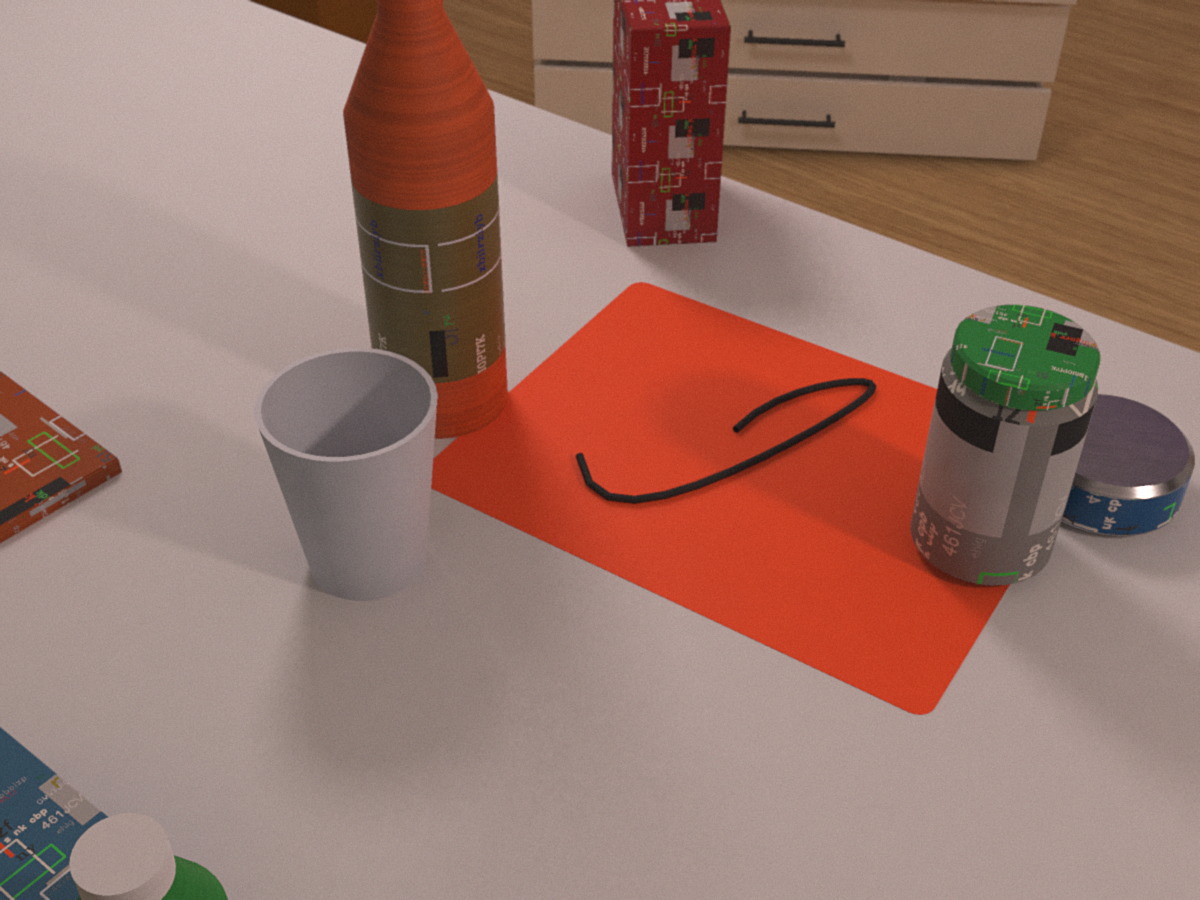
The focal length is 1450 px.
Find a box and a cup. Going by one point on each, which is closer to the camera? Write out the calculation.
Box: at (669, 118), depth ≈ 91.7 cm
Cup: at (357, 496), depth ≈ 67.0 cm
Comparison: 67.0 < 91.7
Closer: cup
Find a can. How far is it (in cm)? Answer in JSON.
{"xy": [1129, 470], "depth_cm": 75.3}
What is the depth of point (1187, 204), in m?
2.408
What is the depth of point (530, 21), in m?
2.936
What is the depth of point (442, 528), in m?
0.769
